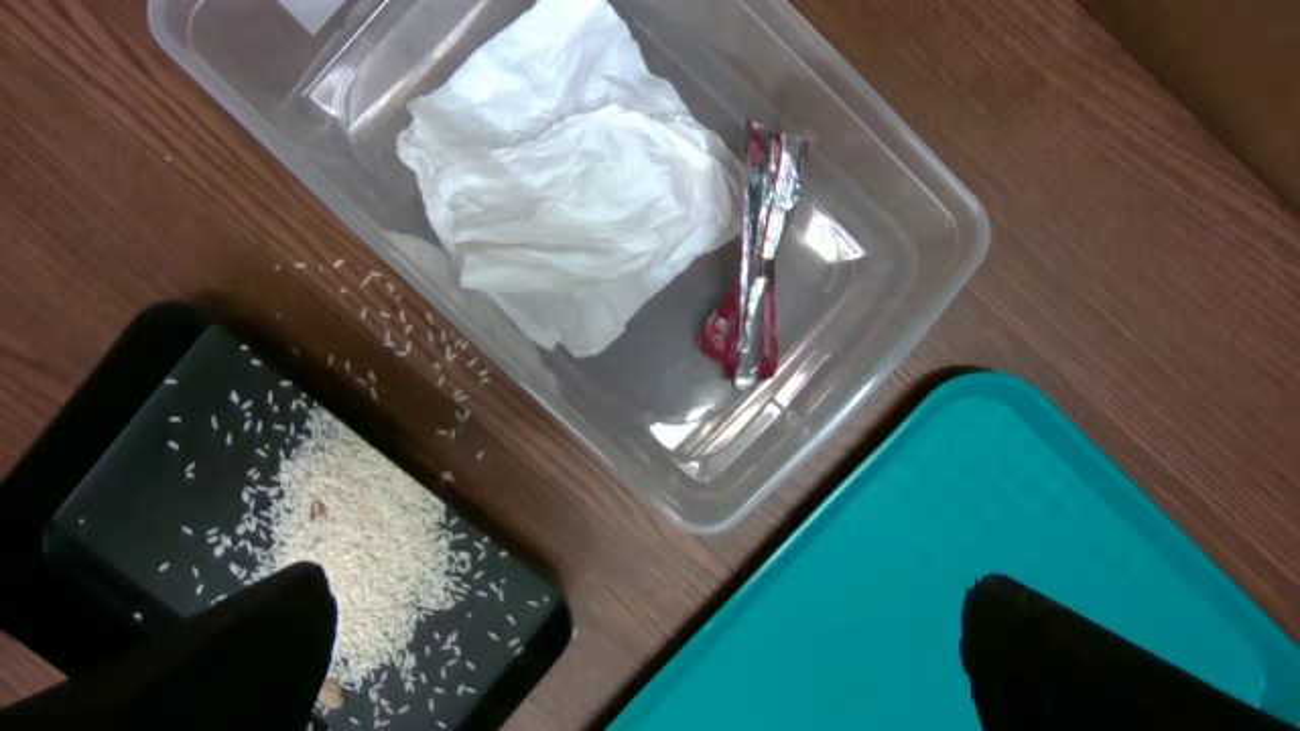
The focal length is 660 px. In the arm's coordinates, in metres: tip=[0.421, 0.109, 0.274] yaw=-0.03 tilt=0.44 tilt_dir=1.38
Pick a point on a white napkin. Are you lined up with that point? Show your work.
White napkin: pixel (579, 181)
Spot straight below the gripper: (617, 416)
Gap right in the image ≈ -0.020 m
Gap up in the image ≈ 0.120 m
Image right, in the arm's axes = (cos(yaw), sin(yaw)) = (cos(-0.03), sin(-0.03)) = (1.000, -0.030)
Image up, in the arm's axes = (-sin(yaw), cos(yaw)) = (0.030, 1.000)
Move = gap right · image right + gap up · image up = -0.020 · (1.000, -0.030) + 0.120 · (0.030, 1.000) = (-0.016, 0.121) m
New position = tip + move = (0.421, 0.109) + (-0.016, 0.121) = (0.405, 0.230) m
Length of the move = √((-0.016)² + 0.121²) = 0.122 m
Lined up (within 0.02 m)? 0.122 ≥ 0.02, so no
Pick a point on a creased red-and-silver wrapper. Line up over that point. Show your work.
Creased red-and-silver wrapper: pixel (742, 323)
Spot straight below the gripper: (617, 416)
Gap right in the image ≈ 0.062 m
Gap up in the image ≈ 0.050 m
Image right, in the arm's axes = (cos(yaw), sin(yaw)) = (cos(-0.03), sin(-0.03)) = (1.000, -0.030)
Image up, in the arm's axes = (-sin(yaw), cos(yaw)) = (0.030, 1.000)
Move = gap right · image right + gap up · image up = 0.062 · (1.000, -0.030) + 0.050 · (0.030, 1.000) = (0.064, 0.048) m
New position = tip + move = (0.421, 0.109) + (0.064, 0.048) = (0.485, 0.157) m
Length of the move = √(0.064² + 0.048²) = 0.080 m
Lined up already (within 0.02 m)? 0.080 ≥ 0.02, so no
